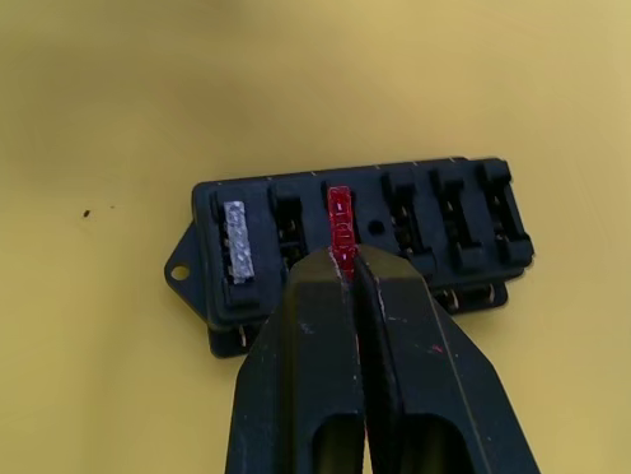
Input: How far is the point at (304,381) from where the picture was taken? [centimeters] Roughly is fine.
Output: 6 centimeters
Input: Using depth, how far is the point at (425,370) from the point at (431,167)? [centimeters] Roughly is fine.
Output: 9 centimeters
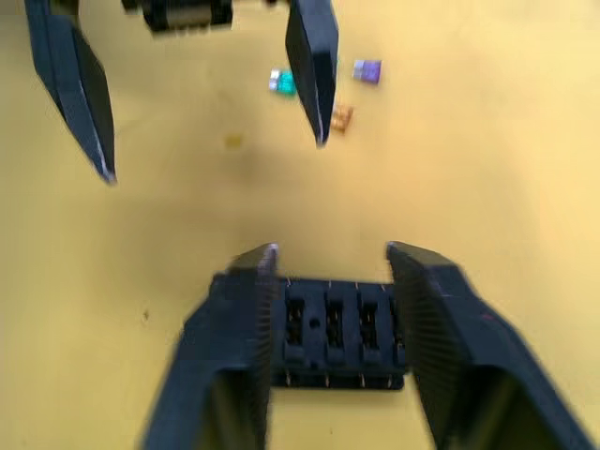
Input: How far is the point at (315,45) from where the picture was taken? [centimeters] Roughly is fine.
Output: 12 centimeters
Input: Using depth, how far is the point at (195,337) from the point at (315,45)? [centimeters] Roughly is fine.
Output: 10 centimeters
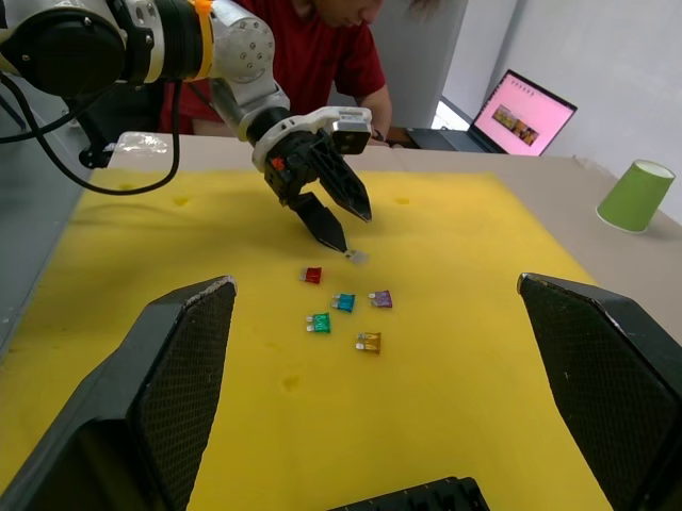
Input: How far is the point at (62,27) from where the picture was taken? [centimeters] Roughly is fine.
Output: 24 centimeters
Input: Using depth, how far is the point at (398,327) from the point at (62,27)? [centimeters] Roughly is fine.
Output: 30 centimeters
